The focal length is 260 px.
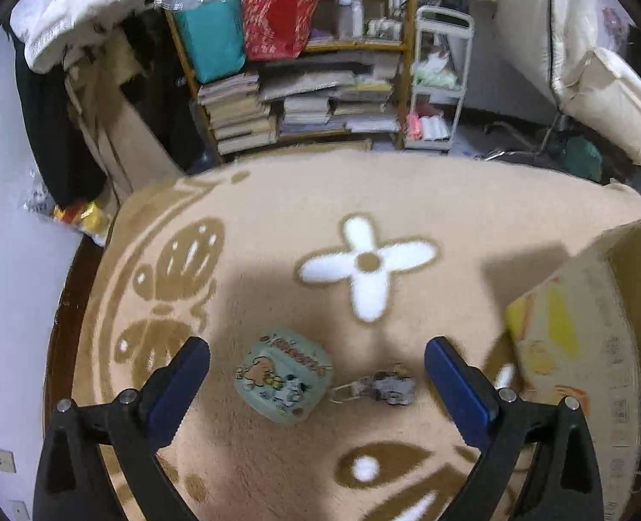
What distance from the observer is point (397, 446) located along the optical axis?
0.454ft

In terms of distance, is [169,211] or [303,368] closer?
[303,368]

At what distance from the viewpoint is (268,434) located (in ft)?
0.490

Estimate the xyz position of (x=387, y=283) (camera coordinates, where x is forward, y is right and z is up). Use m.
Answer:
(0.200, 0.052, -0.018)

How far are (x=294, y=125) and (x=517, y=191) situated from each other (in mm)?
767

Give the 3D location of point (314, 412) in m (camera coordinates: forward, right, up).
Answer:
(0.156, -0.004, -0.101)

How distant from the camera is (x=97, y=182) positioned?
1.881 feet

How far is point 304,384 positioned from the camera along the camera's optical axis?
14.6 centimetres

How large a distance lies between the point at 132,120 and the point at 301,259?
0.767 meters

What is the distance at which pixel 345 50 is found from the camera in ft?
2.071

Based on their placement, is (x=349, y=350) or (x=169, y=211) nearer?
(x=349, y=350)

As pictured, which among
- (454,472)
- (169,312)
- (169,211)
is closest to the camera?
(454,472)

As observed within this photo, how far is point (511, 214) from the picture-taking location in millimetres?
231

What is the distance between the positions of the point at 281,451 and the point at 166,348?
12.9 centimetres

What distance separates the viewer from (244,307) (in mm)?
201

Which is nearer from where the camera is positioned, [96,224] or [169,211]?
[169,211]

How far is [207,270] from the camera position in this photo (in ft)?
0.746

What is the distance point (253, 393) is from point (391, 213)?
0.189 metres

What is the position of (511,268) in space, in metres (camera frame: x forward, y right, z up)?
(0.197, 0.175, -0.006)

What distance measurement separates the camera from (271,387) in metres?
0.143

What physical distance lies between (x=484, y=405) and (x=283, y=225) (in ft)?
0.702

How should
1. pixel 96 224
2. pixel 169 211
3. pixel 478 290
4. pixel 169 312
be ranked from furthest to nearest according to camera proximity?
pixel 96 224, pixel 169 211, pixel 169 312, pixel 478 290

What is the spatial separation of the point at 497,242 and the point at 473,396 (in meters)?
0.200
